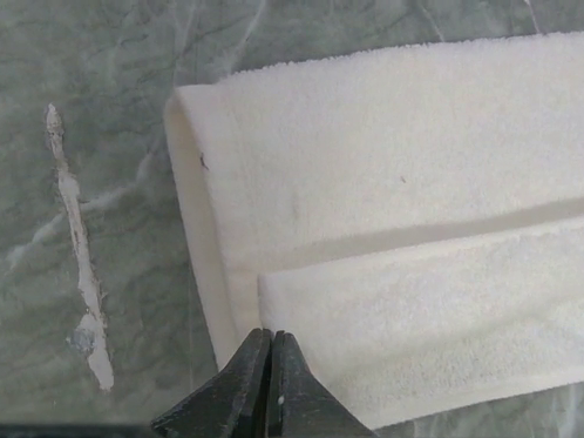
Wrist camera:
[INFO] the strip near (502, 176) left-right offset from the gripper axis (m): 0.093 right
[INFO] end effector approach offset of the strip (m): 0.090
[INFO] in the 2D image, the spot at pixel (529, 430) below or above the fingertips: below
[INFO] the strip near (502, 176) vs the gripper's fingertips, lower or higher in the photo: higher
